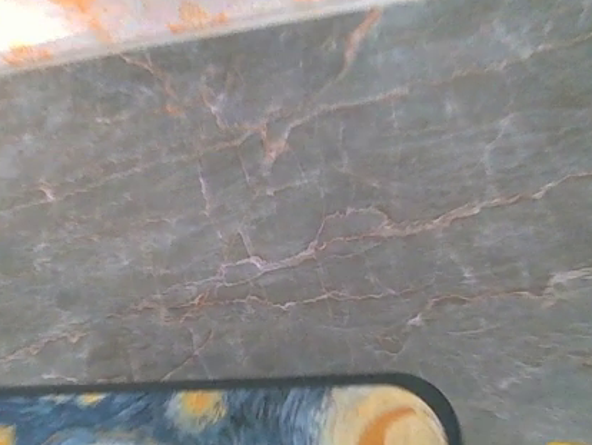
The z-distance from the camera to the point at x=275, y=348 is 9.1 inches.
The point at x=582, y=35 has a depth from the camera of 10.1 inches.
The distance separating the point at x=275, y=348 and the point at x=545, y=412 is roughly 4.0 inches.
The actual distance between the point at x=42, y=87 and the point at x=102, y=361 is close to 8.0 inches.
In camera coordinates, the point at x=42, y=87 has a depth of 14.3 inches.
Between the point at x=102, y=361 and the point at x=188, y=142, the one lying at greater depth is the point at x=188, y=142.
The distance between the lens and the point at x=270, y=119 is 11.3 inches.
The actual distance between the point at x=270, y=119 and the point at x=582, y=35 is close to 5.6 inches.
